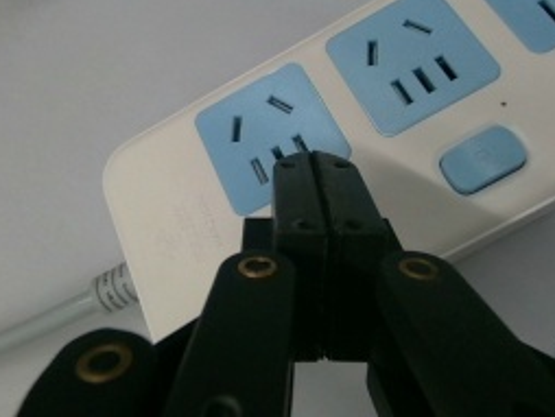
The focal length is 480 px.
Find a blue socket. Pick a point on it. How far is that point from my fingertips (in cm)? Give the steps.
Where the fingertips would meet: at (299, 182), depth ~ 11.2 cm
Blue socket: at (272, 140), depth ~ 12.6 cm
Forward = object depth - fingertip depth = 12.6 - 11.2 = 1.4 cm
Right of the fingertips ~ -0.6 cm
Down from the fingertips ~ -1.0 cm
Total distance = sqrt(forward**2 + right**2 + down**2) = sqrt(1.4**2 + (-0.6)**2 + (-1.0)**2) = 1.8 cm
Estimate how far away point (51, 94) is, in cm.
19.1
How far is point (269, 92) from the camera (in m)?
0.13
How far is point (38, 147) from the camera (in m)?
0.18
